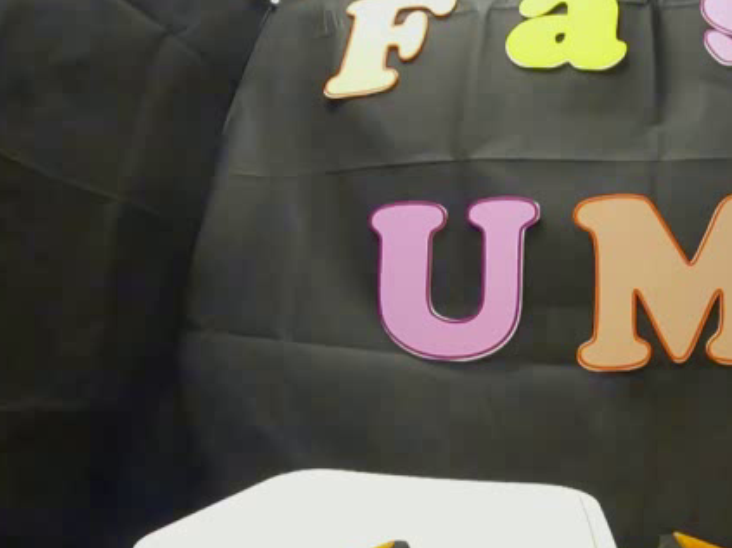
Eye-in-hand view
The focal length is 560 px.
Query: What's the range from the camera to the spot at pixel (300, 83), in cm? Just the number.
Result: 107
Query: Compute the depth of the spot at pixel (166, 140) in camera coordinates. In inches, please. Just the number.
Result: 37
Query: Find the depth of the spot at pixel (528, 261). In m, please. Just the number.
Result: 0.82
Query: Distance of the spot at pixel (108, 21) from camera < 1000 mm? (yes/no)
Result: Yes
